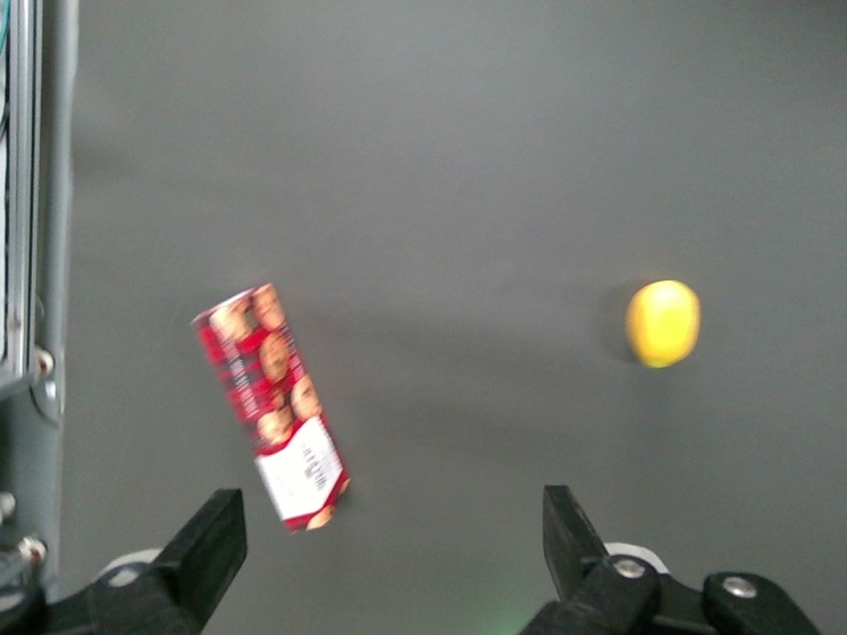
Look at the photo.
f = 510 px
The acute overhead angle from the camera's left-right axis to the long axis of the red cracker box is 72 degrees.
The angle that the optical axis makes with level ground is 75 degrees.
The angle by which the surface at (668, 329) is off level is 27 degrees.
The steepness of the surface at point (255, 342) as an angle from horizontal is 75 degrees.
